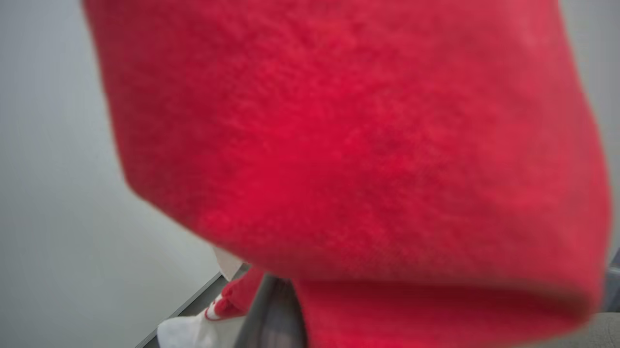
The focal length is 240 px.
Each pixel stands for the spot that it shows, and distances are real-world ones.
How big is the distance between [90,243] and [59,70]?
0.308m

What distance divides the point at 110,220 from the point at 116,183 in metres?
0.073

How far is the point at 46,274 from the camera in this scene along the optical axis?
1.223 feet

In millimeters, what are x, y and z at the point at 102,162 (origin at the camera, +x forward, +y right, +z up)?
(431, -387, 20)

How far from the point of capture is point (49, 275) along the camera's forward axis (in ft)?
1.233

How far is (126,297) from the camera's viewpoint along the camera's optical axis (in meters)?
0.492

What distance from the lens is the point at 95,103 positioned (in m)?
0.405

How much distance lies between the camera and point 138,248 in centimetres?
50.5

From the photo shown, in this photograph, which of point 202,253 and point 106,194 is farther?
point 202,253

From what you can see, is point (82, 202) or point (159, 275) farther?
point (159, 275)

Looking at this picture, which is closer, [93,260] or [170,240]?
[93,260]

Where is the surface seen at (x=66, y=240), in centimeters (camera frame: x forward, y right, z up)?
(39.4, -42.5, -11.8)

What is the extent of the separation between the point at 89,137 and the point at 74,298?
0.298m

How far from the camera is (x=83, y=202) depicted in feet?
1.344

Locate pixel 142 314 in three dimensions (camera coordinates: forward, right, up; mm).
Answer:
(528, -385, -328)

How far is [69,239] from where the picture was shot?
39.8 centimetres

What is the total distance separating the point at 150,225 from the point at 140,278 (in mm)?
118

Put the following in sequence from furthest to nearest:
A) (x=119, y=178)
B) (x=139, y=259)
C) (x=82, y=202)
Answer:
(x=139, y=259) → (x=119, y=178) → (x=82, y=202)

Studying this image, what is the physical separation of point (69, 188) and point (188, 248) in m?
0.302

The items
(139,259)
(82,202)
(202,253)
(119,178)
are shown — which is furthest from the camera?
(202,253)

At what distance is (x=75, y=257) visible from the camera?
40.8cm

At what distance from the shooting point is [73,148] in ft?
1.266

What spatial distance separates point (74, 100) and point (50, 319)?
38.3 centimetres
